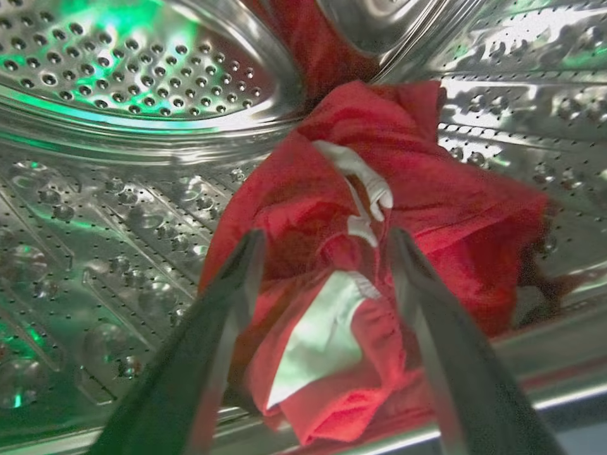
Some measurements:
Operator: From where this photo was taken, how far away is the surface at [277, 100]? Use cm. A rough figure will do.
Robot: ~31 cm
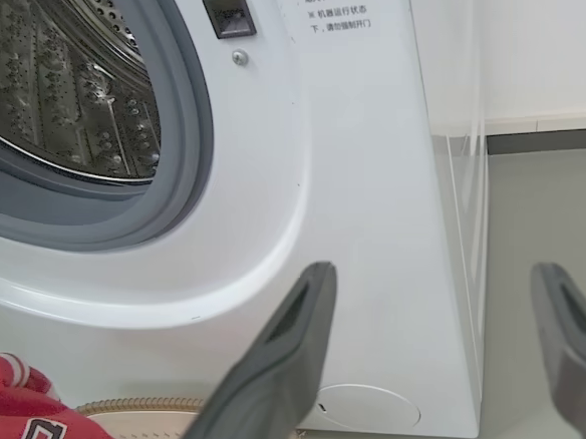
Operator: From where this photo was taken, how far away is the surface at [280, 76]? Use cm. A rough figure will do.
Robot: ~30 cm
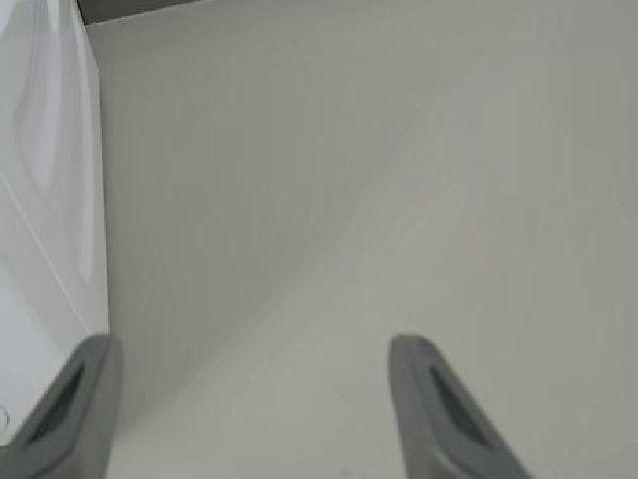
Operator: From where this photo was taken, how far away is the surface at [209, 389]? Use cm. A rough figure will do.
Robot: ~53 cm
